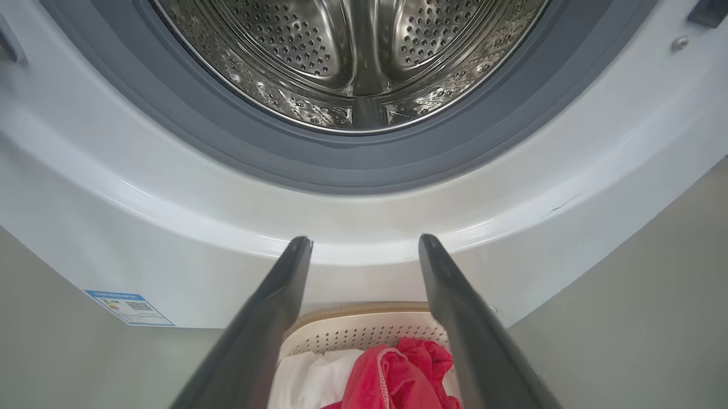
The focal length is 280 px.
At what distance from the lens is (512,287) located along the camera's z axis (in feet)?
1.080

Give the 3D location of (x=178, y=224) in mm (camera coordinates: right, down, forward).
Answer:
(-171, 6, 250)

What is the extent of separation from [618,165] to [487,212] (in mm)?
106

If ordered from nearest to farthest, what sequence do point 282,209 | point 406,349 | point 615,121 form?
point 615,121 < point 282,209 < point 406,349

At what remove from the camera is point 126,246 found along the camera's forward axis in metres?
0.260

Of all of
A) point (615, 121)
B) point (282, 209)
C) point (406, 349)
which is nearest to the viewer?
point (615, 121)

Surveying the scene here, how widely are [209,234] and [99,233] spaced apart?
9.8cm

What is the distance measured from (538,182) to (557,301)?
0.621ft

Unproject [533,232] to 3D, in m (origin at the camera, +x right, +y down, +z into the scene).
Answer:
(0.167, 0.014, 0.273)

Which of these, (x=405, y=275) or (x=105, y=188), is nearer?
(x=105, y=188)

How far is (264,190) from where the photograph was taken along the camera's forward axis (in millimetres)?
271

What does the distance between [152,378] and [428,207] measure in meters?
0.453

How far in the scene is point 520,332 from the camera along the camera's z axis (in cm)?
42.3

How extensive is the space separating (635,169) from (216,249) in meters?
0.368

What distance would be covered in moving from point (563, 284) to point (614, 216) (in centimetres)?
10.4

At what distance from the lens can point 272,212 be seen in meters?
0.287

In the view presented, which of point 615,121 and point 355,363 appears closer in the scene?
point 615,121

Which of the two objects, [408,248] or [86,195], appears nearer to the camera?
[86,195]

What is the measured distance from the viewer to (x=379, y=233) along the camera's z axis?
1.013 feet

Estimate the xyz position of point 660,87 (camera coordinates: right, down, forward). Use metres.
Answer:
(0.194, -0.086, 0.170)

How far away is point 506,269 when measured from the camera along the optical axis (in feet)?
1.006

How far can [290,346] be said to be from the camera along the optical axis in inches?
12.64

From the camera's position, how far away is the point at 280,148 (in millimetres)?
251
